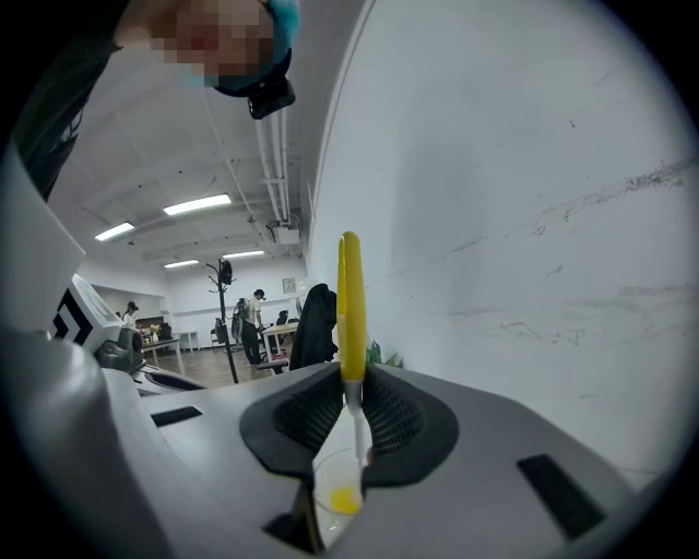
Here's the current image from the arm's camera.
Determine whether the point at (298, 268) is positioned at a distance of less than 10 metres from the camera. yes
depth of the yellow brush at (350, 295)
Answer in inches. Along the camera's viewing axis, the yellow brush at (350, 295) is 3.7 inches out.
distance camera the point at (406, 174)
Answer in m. In camera coordinates, the point at (406, 174) has a depth of 0.338 metres.
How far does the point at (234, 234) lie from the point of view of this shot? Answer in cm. The estimated depth of the point at (234, 234) from the camera is 435.8 centimetres.
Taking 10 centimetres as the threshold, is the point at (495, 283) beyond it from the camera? yes
